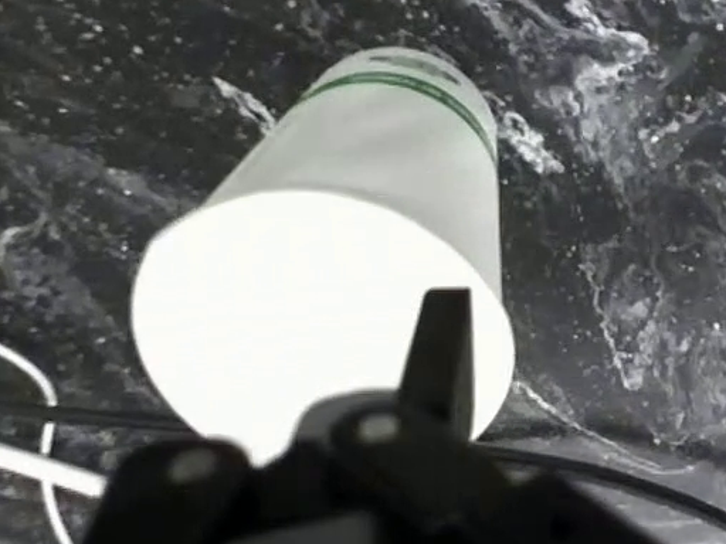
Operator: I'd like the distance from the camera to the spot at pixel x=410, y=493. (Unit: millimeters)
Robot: 106 mm.
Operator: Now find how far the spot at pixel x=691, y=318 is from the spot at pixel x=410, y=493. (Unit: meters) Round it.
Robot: 0.28 m.
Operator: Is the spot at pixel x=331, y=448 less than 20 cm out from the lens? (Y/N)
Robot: Y.
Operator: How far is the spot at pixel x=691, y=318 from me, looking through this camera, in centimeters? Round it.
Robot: 36 cm.
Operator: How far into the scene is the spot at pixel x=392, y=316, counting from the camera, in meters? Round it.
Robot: 0.24 m.
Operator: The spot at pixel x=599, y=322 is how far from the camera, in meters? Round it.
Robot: 0.37 m.
